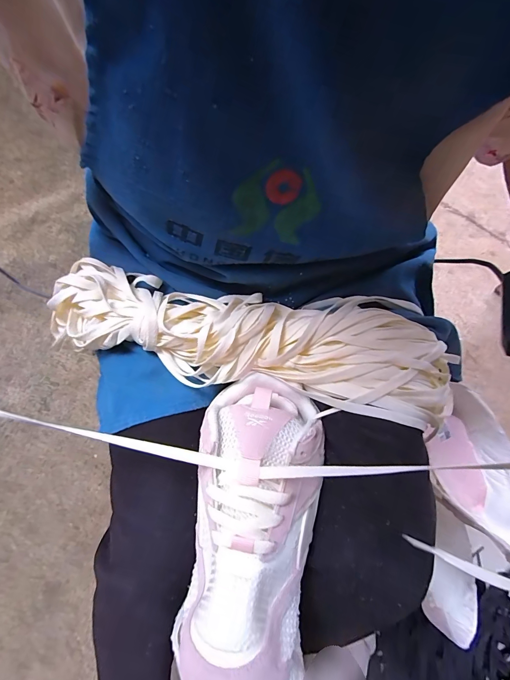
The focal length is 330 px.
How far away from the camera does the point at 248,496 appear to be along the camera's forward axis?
0.757 ft

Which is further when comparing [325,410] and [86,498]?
[86,498]

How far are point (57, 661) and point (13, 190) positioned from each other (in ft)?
3.82

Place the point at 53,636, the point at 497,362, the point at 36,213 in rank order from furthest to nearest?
the point at 36,213 > the point at 497,362 > the point at 53,636

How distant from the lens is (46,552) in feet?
1.91

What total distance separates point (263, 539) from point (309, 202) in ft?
0.77

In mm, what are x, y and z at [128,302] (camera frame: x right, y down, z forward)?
(-116, -35, 301)

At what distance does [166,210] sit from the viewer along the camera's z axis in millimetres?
242

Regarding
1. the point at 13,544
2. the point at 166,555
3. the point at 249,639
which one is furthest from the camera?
the point at 13,544

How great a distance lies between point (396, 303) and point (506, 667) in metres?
0.57

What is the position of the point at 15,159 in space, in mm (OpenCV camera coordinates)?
(-790, -595, 1085)

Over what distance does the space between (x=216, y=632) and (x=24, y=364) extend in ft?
2.46

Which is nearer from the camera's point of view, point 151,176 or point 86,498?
point 151,176

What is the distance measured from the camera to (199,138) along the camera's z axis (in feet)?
0.62

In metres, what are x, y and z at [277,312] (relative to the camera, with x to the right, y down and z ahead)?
(0.021, -0.026, 0.307)

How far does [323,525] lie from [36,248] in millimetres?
991

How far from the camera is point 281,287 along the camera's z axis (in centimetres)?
32.3

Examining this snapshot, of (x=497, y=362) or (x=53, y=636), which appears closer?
(x=53, y=636)

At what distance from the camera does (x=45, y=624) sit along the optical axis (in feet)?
1.77

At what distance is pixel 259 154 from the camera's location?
20.3 centimetres

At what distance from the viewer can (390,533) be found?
0.23 m

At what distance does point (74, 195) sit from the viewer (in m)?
1.01

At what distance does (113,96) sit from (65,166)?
112.1 centimetres
